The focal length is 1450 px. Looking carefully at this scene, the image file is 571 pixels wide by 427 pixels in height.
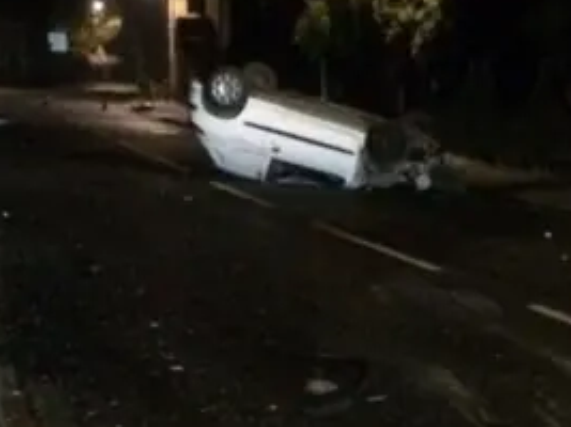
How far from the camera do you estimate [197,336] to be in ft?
31.3

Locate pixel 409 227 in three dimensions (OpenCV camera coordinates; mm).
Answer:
(1306, 146, 15274)

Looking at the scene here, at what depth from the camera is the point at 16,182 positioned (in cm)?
1974

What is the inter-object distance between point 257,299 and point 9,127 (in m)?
22.6

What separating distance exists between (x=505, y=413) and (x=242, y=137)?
1197 centimetres

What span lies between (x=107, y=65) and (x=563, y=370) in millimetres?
65422

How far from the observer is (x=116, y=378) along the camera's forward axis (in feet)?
27.3

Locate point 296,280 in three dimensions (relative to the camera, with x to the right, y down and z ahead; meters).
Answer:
(0.09, 0.54, 11.71)

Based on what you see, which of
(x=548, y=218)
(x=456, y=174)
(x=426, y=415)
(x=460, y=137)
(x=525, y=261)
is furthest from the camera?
(x=460, y=137)

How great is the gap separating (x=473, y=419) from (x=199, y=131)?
41.6 feet

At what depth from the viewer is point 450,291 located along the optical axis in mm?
11196

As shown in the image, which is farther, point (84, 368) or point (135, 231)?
point (135, 231)

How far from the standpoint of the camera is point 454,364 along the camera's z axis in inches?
340

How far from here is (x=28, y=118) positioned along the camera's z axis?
36277 millimetres

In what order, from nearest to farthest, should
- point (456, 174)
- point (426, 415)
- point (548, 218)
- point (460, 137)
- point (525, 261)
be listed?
1. point (426, 415)
2. point (525, 261)
3. point (548, 218)
4. point (456, 174)
5. point (460, 137)

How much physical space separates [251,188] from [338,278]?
721 cm

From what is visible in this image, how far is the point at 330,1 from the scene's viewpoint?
30.6 metres

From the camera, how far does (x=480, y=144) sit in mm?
26126

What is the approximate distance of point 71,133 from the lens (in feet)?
100

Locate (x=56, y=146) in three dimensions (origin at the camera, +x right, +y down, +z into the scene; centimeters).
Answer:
(-416, -123, 2656)

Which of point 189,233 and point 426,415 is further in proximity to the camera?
point 189,233

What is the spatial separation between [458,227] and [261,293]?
4814 mm

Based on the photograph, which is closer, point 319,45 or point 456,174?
point 456,174
